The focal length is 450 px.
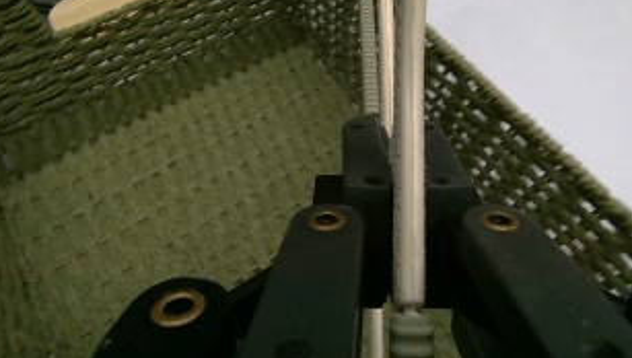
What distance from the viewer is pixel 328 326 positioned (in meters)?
0.057

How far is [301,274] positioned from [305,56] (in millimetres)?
328

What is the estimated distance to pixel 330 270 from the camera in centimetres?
6.7

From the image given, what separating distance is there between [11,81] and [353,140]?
0.977 feet

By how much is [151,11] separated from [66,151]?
11.8 centimetres

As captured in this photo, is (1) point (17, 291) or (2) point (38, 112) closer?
(1) point (17, 291)

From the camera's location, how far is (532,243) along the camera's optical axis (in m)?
0.070

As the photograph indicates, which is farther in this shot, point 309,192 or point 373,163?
point 309,192

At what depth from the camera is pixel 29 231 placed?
312mm

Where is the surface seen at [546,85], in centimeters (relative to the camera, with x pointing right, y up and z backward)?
(19.4, 7.9, -35.5)

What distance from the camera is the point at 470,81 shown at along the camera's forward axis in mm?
224

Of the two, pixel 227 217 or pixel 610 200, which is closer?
pixel 610 200

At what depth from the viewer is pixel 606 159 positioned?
1.052 ft

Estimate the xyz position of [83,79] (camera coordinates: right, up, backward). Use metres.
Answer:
(-0.170, 0.074, -0.341)

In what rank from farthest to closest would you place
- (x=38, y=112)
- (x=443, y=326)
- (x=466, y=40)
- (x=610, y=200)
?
1. (x=466, y=40)
2. (x=38, y=112)
3. (x=443, y=326)
4. (x=610, y=200)

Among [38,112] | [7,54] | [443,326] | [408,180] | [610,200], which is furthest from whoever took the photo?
[38,112]

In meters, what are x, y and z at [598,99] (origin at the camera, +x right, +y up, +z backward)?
(0.235, 0.066, -0.347)

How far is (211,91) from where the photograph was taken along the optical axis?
1.178ft

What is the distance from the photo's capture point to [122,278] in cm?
29.5

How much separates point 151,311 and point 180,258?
24.4 centimetres

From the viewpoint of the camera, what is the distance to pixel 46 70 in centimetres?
32.1

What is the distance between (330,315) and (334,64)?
0.312 metres

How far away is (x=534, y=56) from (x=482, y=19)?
59mm
